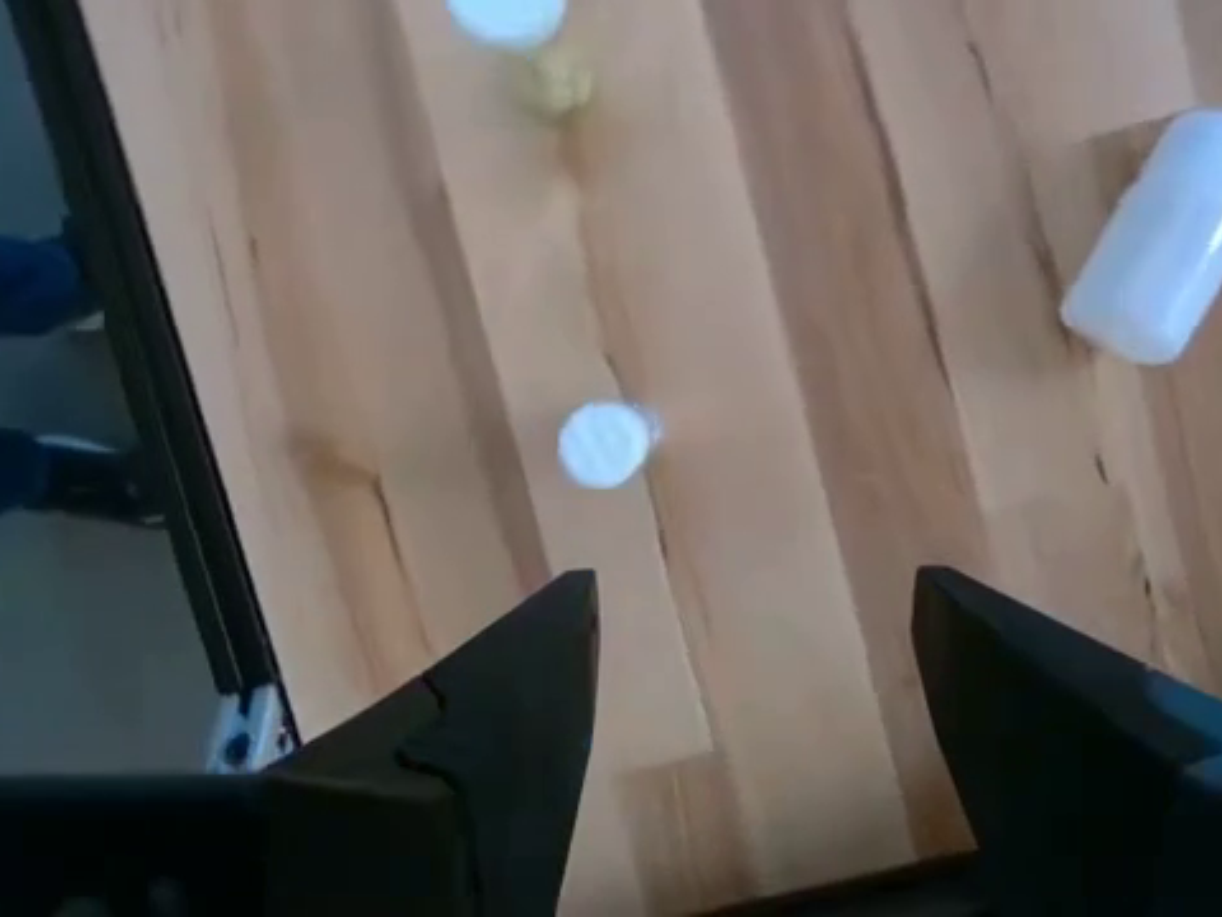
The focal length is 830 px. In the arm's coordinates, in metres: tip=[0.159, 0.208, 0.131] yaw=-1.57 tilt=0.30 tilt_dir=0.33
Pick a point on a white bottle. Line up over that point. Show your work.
White bottle: at (1197, 199)
Spot straight below the gripper: (775, 485)
Offset right in the image ≈ 0.109 m
Offset up in the image ≈ 0.079 m
Image right, in the arm's axes = (cos(yaw), sin(yaw)) = (cos(-1.57), sin(-1.57)) = (0.001, -1.000)
Image up, in the arm's axes = (-sin(yaw), cos(yaw)) = (1.000, 0.001)
Move = offset right × image right + offset up × image up = 0.109 × (0.001, -1.000) + 0.079 × (1.000, 0.001) = (0.079, -0.109) m
Target = tip + move = (0.159, 0.208) + (0.079, -0.109) = (0.238, 0.099) m
Distance to move = √(0.079² + (-0.109)²) = 0.135 m
Lined up already (within 0.02 m)? 0.135 ≥ 0.02, so no
